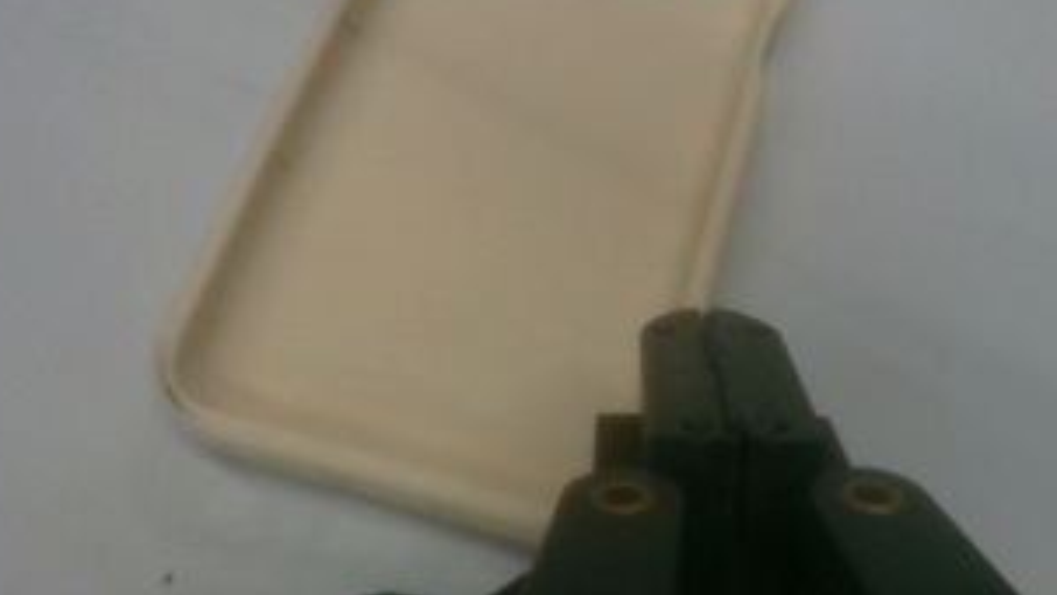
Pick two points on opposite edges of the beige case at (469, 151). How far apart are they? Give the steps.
True span ≈ 8.8 cm
Opposite edges: (304, 69), (711, 272)
Apparent span = √((711 - 304)² + (272 - 69)²) = 455 px
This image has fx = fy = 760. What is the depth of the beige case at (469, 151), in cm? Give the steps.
Distance from the camera = focal length · true span / apparent span = 760 · 8.8 / 455 = 14.7 cm
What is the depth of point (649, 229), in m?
0.14
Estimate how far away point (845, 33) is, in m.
0.16
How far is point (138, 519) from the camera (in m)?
0.12
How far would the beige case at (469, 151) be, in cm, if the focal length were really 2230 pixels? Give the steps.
Distance from the camera = focal length · true span / apparent span = 2230 · 8.8 / 455 = 43.1 cm
